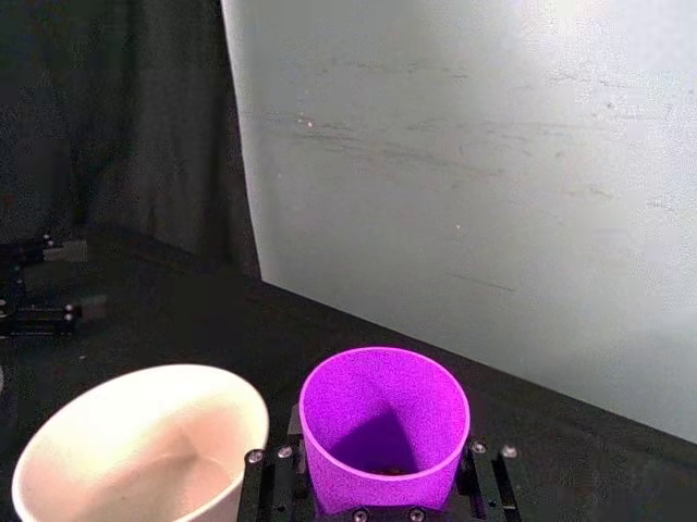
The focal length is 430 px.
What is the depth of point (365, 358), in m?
0.15
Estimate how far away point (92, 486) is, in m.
0.27
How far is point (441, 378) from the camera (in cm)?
14.8
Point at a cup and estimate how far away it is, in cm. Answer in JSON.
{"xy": [148, 446], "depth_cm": 30.7}
